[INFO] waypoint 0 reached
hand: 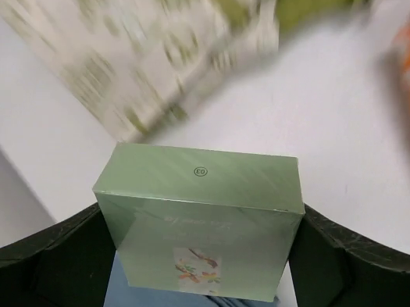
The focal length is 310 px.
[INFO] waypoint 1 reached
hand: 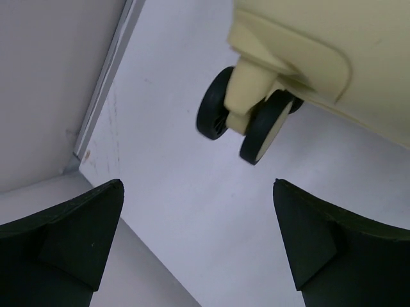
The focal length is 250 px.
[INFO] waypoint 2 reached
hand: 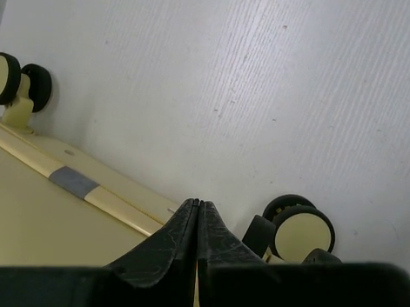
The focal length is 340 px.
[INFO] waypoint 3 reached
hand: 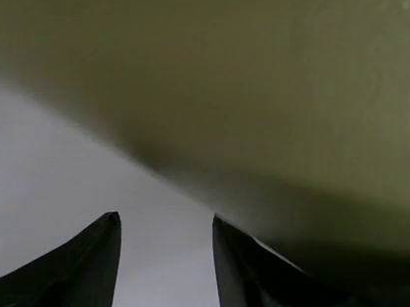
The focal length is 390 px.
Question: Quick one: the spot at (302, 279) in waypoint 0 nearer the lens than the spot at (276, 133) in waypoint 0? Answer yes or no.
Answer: Yes

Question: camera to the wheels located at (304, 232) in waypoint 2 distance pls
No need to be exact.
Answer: 28 centimetres

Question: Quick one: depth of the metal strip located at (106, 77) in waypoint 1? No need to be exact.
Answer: 48 centimetres

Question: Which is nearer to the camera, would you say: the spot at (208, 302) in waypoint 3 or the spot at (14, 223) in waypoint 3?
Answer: The spot at (14, 223) in waypoint 3

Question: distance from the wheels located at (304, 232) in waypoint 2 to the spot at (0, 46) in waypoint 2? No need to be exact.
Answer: 40 centimetres

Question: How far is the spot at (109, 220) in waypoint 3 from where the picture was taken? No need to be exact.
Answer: 13 centimetres

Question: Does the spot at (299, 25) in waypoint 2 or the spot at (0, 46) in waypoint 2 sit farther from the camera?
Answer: The spot at (0, 46) in waypoint 2

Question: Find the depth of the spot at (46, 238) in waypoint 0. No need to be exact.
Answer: 9 centimetres

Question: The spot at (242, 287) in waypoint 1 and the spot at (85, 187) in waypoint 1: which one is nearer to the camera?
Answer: The spot at (242, 287) in waypoint 1

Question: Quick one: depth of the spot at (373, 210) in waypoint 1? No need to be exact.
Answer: 31 centimetres

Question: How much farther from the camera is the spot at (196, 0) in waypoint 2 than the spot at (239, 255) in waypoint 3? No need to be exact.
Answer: 24 centimetres

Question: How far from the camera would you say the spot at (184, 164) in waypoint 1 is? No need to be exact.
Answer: 43 centimetres

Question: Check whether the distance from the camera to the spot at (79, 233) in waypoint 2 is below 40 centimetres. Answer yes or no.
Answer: Yes

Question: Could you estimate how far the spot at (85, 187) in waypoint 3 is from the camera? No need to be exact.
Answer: 26 centimetres

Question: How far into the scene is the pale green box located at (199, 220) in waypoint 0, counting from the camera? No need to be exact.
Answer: 11 centimetres

